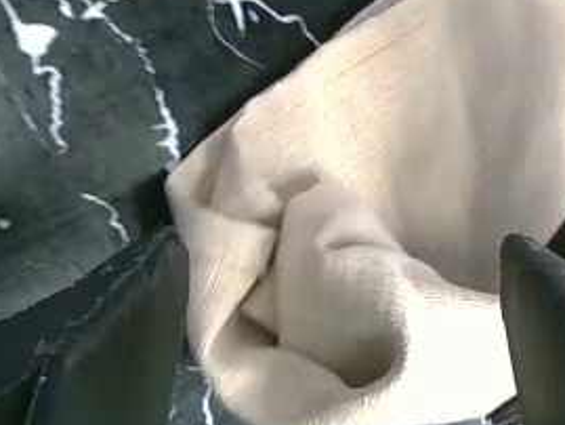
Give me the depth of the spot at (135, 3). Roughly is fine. about 187 millimetres
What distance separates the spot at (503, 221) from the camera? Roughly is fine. about 276 millimetres
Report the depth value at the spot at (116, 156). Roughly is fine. about 189 millimetres
